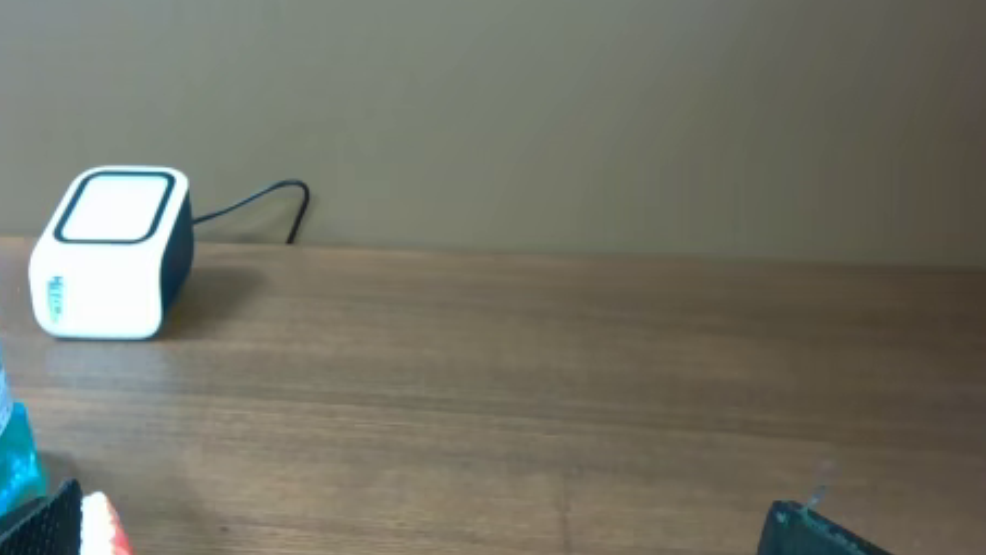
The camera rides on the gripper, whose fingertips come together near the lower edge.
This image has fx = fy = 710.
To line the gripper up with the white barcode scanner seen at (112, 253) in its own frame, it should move 20.7 centimetres left and 11.2 centimetres down.
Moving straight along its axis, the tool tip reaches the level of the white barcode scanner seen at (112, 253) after 36.2 centimetres.
